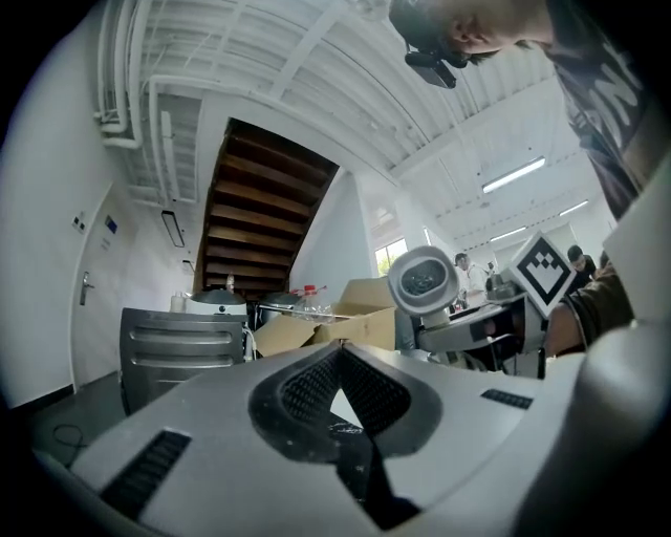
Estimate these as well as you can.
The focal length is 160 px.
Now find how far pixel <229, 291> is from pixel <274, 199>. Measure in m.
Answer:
Around 1.14 m
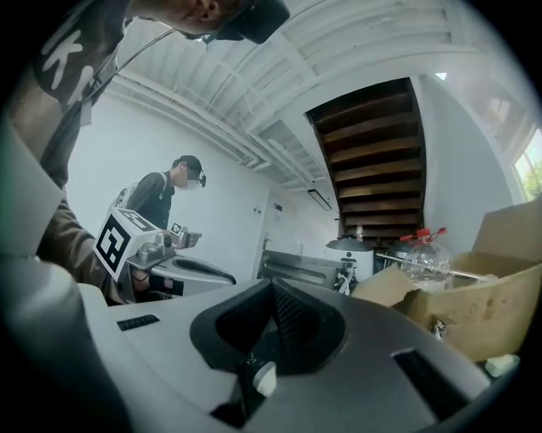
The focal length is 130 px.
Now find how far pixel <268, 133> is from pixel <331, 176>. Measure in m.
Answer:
Around 1.19 m
